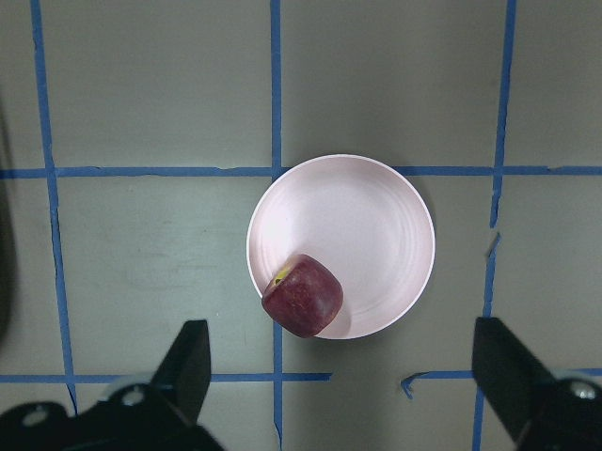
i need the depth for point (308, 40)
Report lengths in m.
0.447

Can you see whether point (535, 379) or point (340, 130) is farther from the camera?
point (340, 130)

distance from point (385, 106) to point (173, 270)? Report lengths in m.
0.288

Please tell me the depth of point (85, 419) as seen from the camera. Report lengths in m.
0.099

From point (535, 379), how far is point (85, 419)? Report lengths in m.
0.107

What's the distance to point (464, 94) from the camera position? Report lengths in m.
0.460

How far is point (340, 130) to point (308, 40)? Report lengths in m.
0.095

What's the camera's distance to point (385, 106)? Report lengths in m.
0.460

